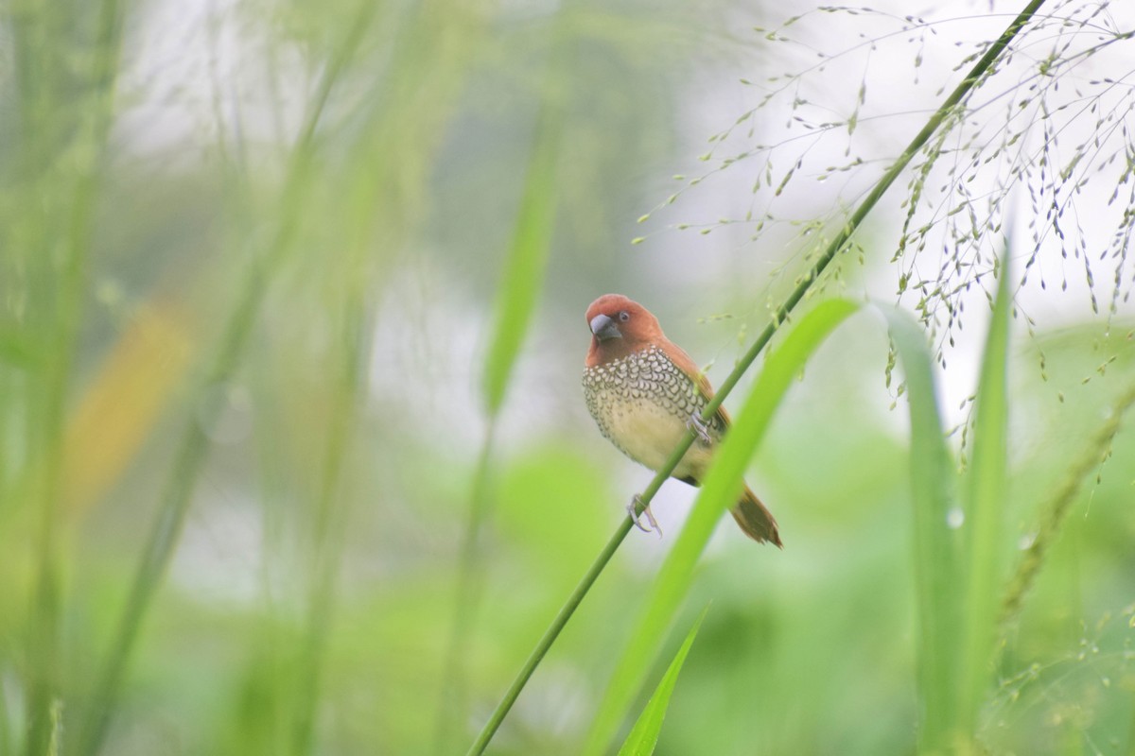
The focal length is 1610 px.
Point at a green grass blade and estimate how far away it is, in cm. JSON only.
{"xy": [986, 512], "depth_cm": 49.0}
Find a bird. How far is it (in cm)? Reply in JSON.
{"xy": [656, 403], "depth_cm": 57.1}
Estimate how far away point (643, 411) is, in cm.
56.5
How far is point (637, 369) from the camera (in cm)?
57.1
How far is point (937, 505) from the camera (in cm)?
47.5
